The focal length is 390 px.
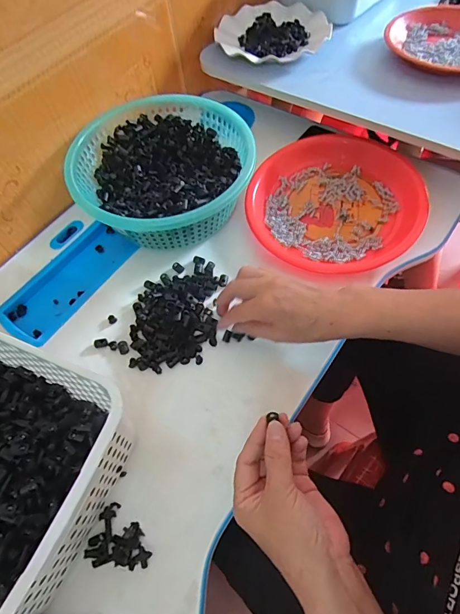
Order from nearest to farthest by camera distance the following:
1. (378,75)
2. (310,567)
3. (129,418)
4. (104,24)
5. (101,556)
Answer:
(310,567) < (101,556) < (129,418) < (104,24) < (378,75)

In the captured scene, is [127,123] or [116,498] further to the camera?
[127,123]

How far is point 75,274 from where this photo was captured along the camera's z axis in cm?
55.5

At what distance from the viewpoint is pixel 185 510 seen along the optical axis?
0.38 m

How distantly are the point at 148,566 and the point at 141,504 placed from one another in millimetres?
52

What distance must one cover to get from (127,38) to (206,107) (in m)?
0.15

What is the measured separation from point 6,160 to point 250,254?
0.34m

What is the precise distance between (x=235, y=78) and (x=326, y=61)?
0.473ft

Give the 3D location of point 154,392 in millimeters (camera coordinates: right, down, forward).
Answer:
(-84, 95, 438)

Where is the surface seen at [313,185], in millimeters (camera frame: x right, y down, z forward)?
(120, -174, 561)

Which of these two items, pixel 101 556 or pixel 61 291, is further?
pixel 61 291

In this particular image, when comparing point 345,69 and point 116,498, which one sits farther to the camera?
point 345,69

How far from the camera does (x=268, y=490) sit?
0.995 feet

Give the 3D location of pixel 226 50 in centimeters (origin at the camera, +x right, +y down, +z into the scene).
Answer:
(-0.6, -41.8, 63.8)

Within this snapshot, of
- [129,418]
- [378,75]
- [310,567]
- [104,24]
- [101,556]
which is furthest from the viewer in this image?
[378,75]

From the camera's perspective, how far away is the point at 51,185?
0.58 m

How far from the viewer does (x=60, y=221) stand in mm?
593

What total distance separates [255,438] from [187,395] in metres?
0.12

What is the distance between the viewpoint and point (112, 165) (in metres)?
0.56

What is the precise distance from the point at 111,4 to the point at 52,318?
0.42 meters

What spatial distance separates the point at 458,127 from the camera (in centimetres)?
50.4

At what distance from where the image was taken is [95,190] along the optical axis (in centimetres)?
55.6

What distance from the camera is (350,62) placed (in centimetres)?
60.9
